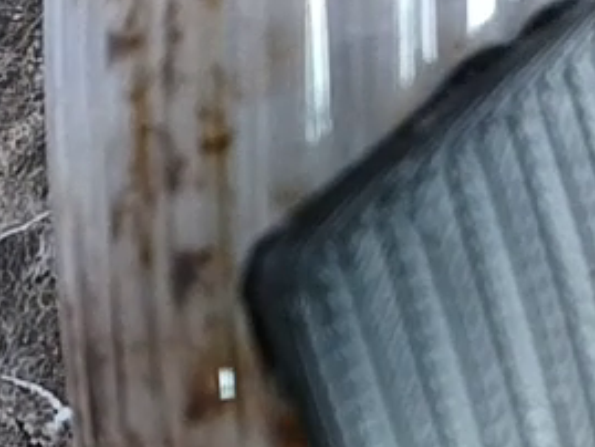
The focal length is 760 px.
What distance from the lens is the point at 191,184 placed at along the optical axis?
4.8cm

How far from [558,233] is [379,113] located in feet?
0.04

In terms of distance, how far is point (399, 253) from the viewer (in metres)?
0.04

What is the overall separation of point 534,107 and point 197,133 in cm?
2.1

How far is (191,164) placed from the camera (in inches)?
1.89

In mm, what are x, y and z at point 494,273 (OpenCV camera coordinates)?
(10, 2, 38)

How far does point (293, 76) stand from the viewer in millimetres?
47

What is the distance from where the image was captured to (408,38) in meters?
0.05

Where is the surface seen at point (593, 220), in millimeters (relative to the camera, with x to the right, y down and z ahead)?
(16, 0, 39)

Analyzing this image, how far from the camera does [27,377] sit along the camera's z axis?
423mm

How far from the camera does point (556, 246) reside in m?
0.04

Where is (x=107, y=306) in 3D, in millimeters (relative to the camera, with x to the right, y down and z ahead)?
(-13, 6, 52)

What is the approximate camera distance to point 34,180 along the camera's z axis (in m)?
0.48

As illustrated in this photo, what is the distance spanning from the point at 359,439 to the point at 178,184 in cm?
2.0

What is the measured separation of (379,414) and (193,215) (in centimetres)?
1.8

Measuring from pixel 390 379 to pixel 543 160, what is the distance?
0.01 meters

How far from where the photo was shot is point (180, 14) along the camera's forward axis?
0.160 ft
